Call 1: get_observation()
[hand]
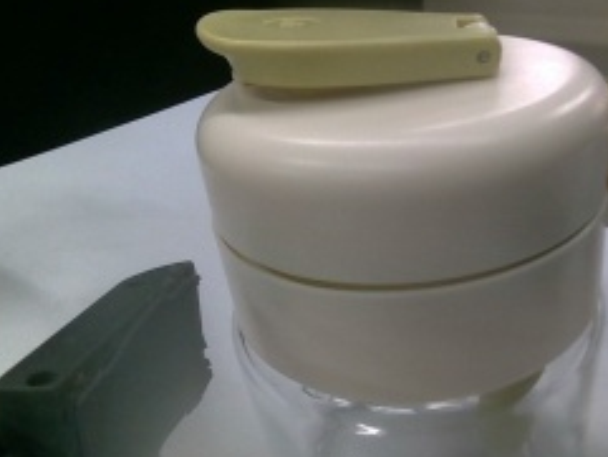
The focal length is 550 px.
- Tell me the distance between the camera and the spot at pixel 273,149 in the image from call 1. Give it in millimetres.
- approx. 82 millimetres
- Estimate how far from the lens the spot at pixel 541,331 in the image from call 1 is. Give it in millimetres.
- approx. 88 millimetres
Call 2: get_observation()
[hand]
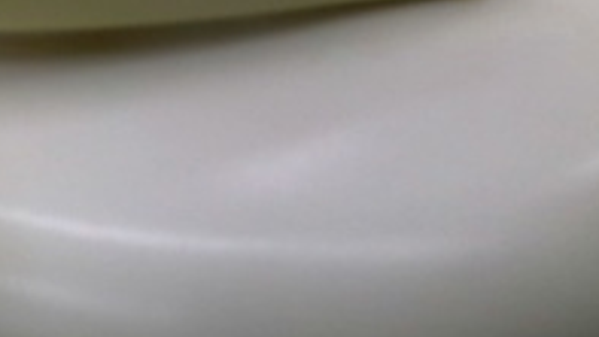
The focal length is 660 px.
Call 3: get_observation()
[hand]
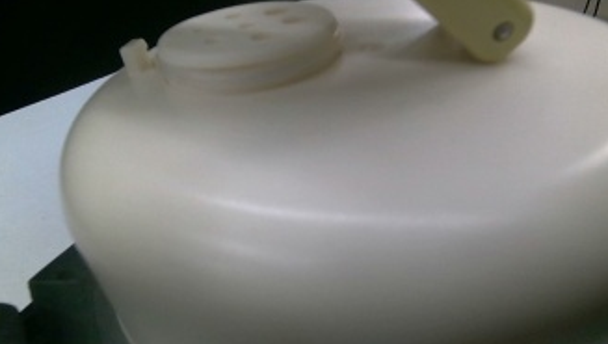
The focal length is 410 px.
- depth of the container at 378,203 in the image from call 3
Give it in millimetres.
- approx. 54 millimetres
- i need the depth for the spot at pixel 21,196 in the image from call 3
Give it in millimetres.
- approx. 249 millimetres
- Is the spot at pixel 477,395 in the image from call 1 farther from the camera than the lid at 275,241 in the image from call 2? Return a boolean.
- true
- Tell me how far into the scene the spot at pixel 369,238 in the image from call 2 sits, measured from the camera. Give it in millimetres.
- approx. 49 millimetres
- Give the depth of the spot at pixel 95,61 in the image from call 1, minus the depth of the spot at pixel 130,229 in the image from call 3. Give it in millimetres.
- 762 millimetres
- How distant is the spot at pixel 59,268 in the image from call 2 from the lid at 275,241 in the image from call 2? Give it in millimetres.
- approx. 16 millimetres
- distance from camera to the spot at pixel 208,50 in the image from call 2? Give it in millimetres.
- approx. 64 millimetres
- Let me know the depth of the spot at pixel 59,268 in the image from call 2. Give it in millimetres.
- approx. 46 millimetres
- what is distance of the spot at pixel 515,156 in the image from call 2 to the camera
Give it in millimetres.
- approx. 56 millimetres
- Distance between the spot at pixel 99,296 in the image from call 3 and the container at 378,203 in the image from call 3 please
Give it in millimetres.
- approx. 57 millimetres
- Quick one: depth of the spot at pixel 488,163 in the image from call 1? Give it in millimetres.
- approx. 74 millimetres
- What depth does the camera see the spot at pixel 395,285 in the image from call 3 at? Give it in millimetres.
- approx. 50 millimetres
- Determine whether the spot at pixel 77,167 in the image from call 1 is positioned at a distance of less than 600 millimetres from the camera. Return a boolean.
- true
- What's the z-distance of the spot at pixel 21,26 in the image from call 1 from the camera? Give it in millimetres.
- approx. 754 millimetres
